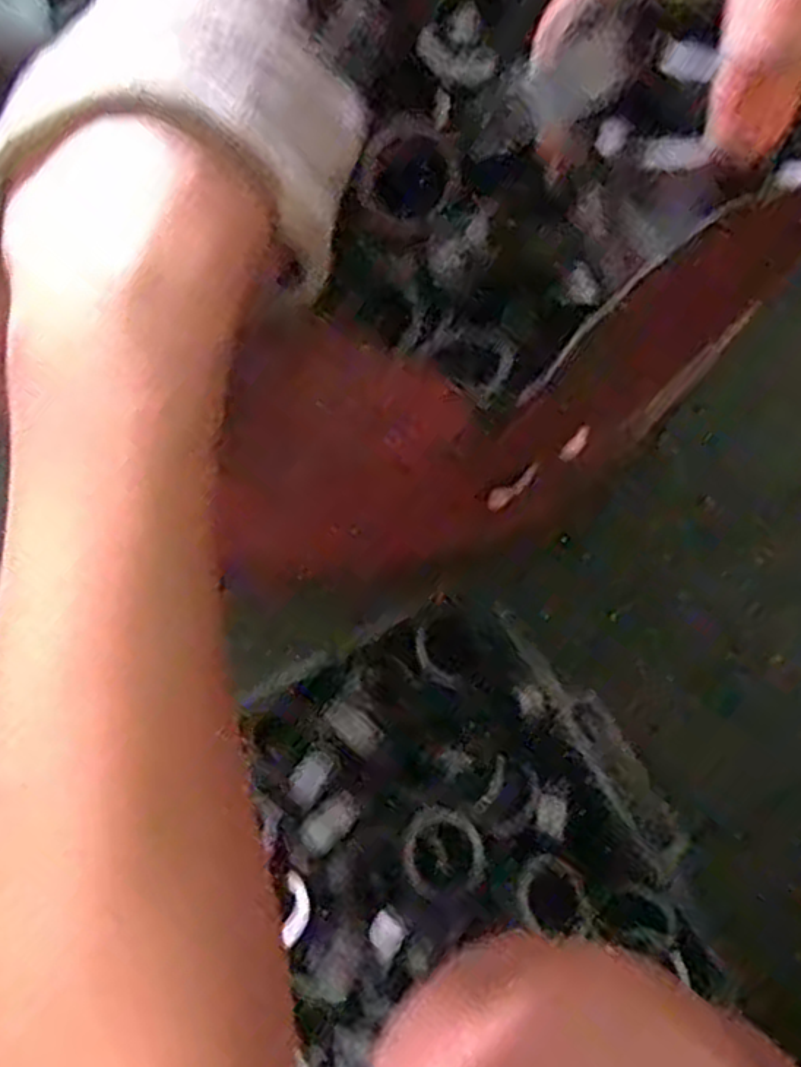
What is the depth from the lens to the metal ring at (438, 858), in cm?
61.4
